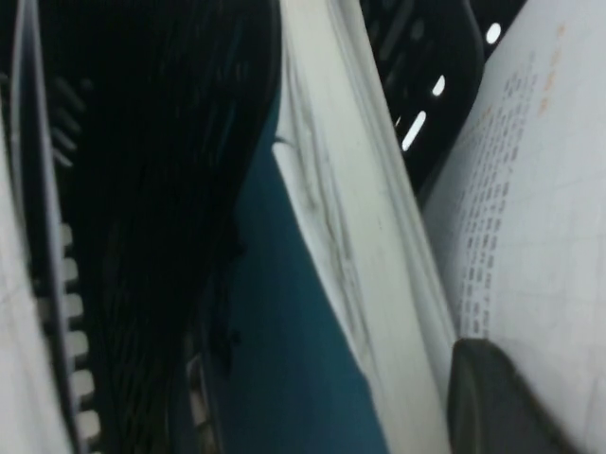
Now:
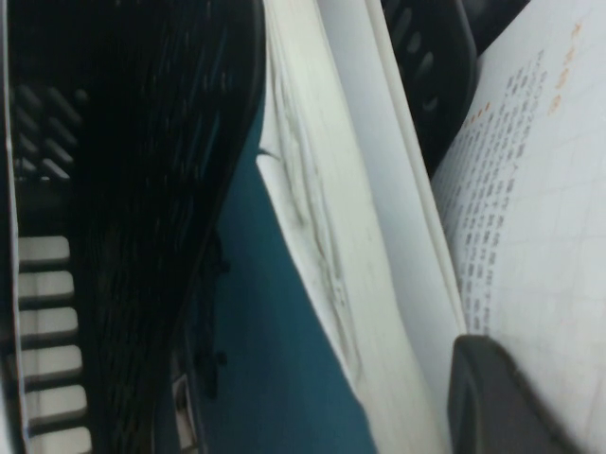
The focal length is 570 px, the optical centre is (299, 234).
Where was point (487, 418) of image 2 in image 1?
on the gripper
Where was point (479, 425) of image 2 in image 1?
on the gripper
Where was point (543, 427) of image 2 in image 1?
on the gripper
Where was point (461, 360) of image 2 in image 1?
on the gripper
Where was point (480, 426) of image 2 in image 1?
on the gripper
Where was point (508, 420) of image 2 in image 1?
on the gripper
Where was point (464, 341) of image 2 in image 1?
on the gripper
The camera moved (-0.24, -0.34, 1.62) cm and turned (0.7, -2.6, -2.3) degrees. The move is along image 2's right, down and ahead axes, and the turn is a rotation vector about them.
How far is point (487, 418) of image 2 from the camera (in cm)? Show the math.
Same point in image 1: it moves with the camera, so can't triangulate
Depth by eye ≈ 8.0 cm
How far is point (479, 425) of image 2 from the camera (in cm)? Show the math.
Same point in image 1: it moves with the camera, so can't triangulate
Depth by eye ≈ 8.0 cm
